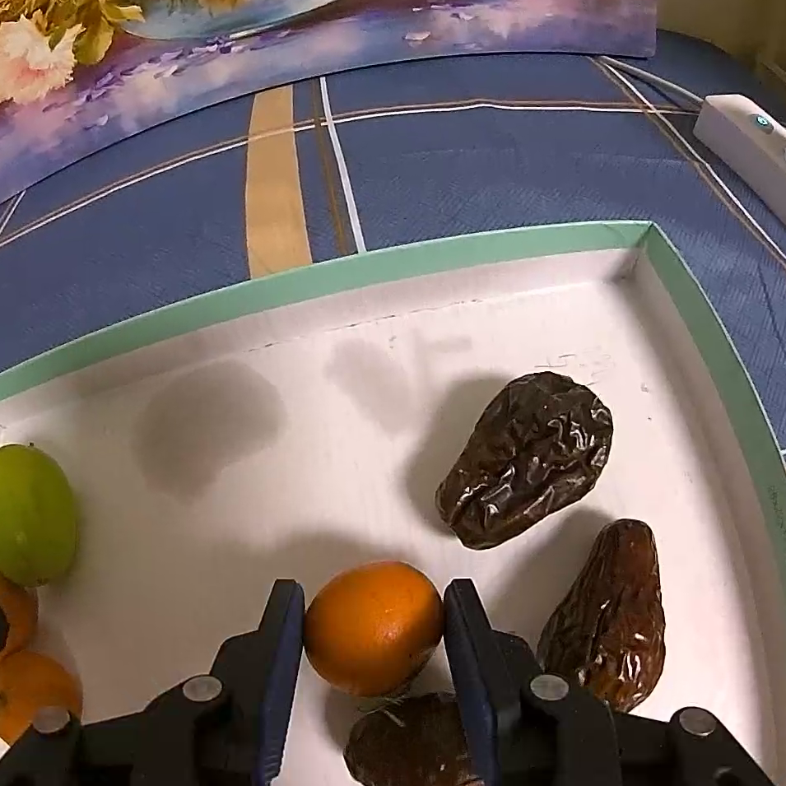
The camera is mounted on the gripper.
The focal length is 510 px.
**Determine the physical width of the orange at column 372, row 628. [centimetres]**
The orange at column 372, row 628: about 2.8 cm.

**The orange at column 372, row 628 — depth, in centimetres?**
It's about 10.2 cm away.

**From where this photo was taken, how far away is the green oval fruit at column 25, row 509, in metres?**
Estimated at 0.136 m.

